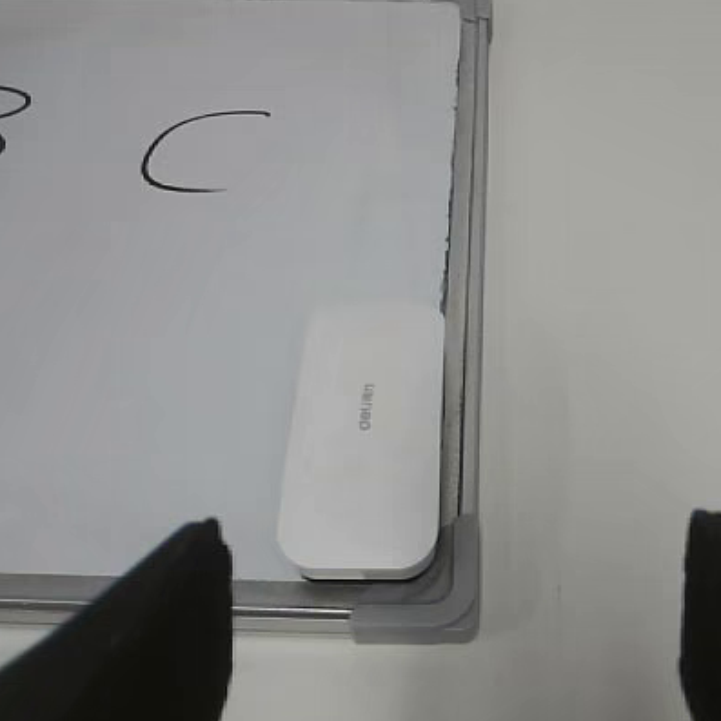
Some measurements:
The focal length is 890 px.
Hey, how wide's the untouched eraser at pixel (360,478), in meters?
0.061 m
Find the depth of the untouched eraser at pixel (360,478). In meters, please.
0.340 m
